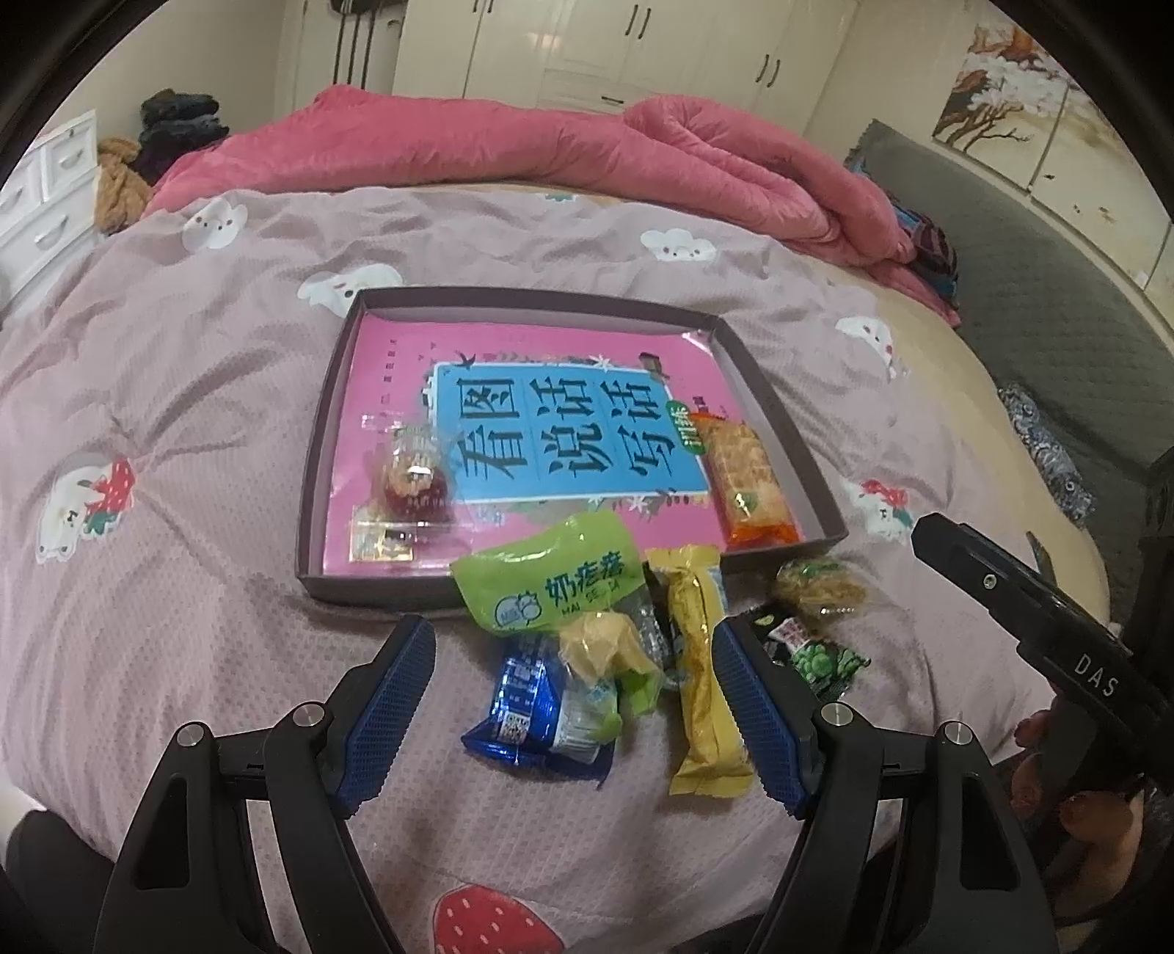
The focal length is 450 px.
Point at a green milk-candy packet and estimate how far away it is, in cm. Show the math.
Pixel: (532, 584)
Opposite edges: (469, 609), (635, 546)
Apparent size = √((635 - 469)² + (609 - 546)²) = 178 px
True size ≈ 7.6 cm
Depth = focal length × true size / apparent size = 450 × 7.6 / 178 = 19.2 cm
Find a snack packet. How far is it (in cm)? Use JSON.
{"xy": [719, 770], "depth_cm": 15.1}
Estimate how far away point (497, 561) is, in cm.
17.9
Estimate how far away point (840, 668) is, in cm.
19.9
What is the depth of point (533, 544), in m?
0.186
